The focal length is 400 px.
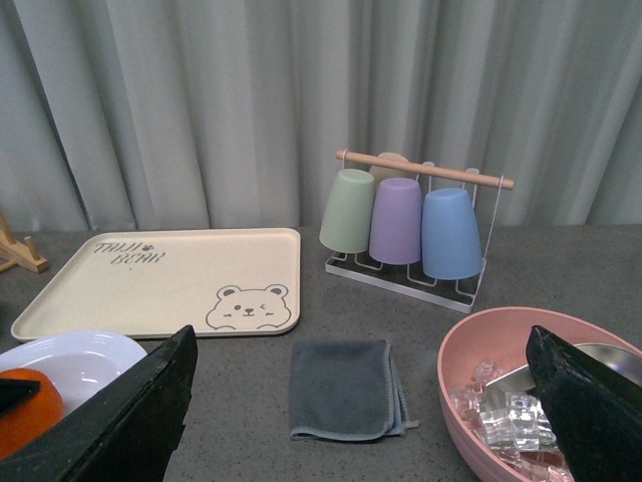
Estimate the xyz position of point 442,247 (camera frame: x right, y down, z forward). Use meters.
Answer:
(0.157, 0.002, 0.518)

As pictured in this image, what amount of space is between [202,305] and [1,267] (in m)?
0.366

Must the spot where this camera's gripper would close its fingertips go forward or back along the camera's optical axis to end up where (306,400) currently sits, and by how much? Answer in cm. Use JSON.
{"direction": "forward", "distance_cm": 32.7}

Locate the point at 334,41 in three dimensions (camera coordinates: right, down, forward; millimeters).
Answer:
(21, -325, 632)

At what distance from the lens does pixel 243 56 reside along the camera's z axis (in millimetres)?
616

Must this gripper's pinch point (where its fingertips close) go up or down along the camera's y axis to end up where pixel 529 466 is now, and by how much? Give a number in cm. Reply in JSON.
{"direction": "down", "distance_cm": 16.3}

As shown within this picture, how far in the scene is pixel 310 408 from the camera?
418 millimetres

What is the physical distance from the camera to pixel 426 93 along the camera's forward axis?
0.708 metres

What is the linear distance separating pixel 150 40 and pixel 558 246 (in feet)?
2.518

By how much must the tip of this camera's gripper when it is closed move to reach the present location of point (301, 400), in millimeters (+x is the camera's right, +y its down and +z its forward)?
(-29, 143, 327)

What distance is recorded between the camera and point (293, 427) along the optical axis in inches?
15.71

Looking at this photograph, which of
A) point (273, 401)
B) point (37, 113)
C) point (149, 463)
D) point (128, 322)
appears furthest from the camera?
point (37, 113)

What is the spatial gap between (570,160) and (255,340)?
0.674 metres

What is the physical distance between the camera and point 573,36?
2.043 feet

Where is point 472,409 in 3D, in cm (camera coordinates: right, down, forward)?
(14.4, 15.6, 37.8)

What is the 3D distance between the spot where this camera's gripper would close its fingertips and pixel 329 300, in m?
0.491

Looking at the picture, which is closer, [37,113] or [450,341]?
[450,341]

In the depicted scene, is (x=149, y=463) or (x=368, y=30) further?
(x=368, y=30)

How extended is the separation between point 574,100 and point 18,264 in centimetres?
100.2

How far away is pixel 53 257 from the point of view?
0.692 m

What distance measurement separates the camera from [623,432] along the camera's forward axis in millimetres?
72

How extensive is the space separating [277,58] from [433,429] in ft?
1.884

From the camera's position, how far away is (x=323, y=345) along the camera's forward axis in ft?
1.604

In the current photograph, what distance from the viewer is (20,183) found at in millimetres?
718

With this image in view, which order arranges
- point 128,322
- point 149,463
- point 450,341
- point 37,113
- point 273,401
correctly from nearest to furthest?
1. point 149,463
2. point 450,341
3. point 273,401
4. point 128,322
5. point 37,113

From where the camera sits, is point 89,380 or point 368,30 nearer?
point 89,380

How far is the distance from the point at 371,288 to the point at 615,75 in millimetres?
543
